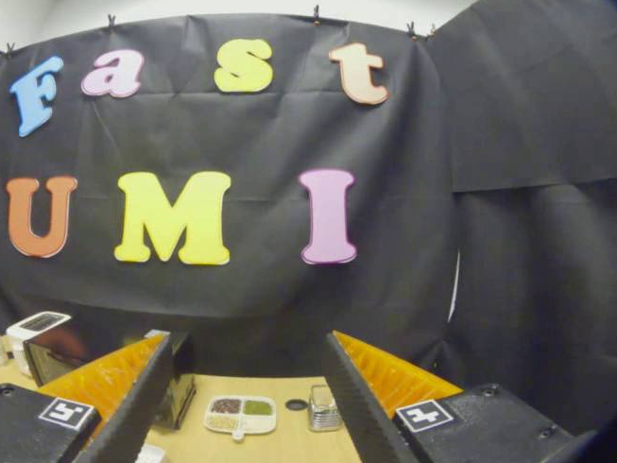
Distance from camera to pixel (398, 265) minus distance to the food tray @ (240, 415): what is it?
=> 32.8 cm.
Say which is nearer to the lens: the toaster oven @ (177, 389) or pixel (472, 322).
=> The toaster oven @ (177, 389).
Please report the distance between the lens and pixel (334, 45).
=> 87.7 cm.
Could you estimate how far pixel (394, 305) is from the camera?
=> 88.2 cm.
